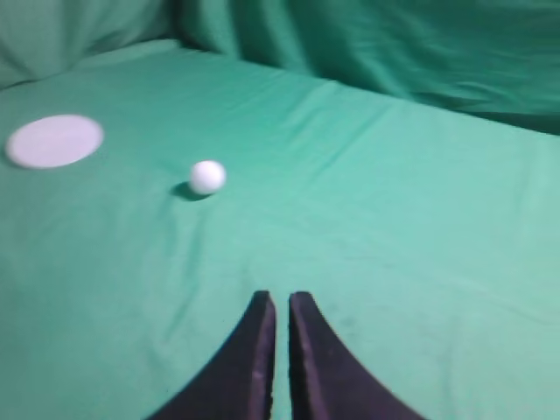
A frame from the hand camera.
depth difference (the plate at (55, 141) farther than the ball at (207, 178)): 11.8 cm.
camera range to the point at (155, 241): 45.8 cm.
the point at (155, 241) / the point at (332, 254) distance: 18.7 cm.
